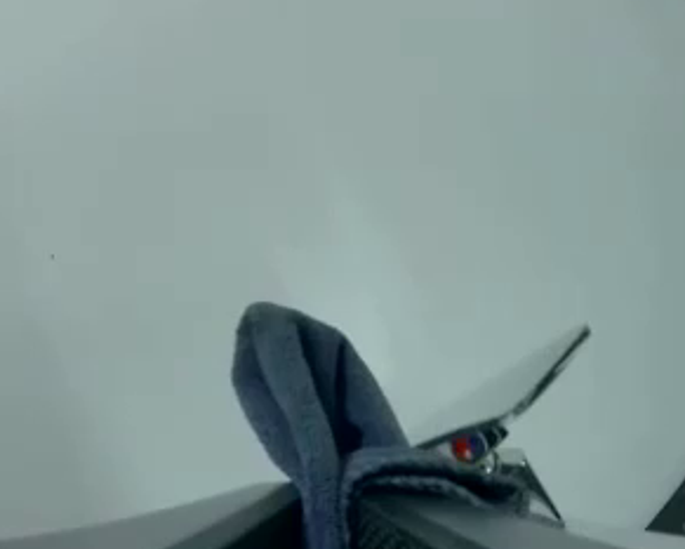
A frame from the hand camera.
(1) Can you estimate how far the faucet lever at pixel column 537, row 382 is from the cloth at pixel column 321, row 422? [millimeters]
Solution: ~179 millimeters
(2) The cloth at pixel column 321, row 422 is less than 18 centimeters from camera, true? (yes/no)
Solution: yes
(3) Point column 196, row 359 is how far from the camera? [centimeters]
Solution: ~19.4 centimeters
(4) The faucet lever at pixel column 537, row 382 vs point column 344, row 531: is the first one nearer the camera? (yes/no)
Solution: no
